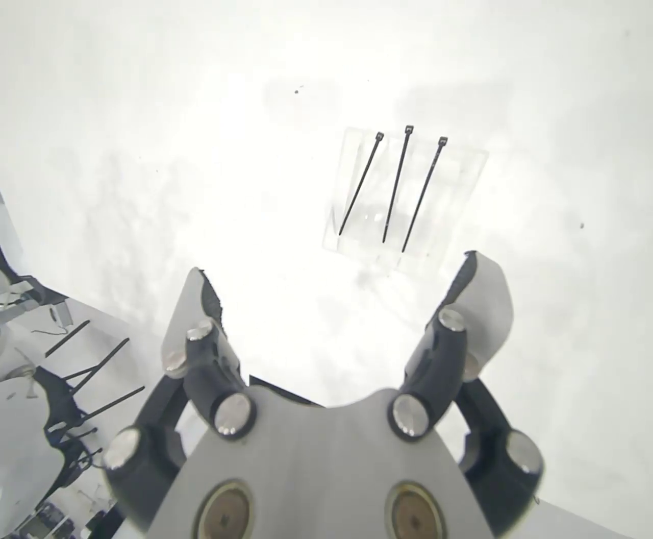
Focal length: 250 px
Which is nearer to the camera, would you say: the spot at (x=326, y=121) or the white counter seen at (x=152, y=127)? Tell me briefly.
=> The spot at (x=326, y=121), by the look of it.
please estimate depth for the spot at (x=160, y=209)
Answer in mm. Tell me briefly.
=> Estimated at 292 millimetres.
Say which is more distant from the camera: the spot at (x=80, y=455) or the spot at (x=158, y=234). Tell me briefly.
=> The spot at (x=80, y=455).
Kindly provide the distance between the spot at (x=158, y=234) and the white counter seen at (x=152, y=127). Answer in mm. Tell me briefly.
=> Around 131 millimetres, point to point.
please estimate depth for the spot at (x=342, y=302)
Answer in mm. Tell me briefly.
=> Looks like 252 millimetres.
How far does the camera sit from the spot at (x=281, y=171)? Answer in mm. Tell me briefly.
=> 225 millimetres.
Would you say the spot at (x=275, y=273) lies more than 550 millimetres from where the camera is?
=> no
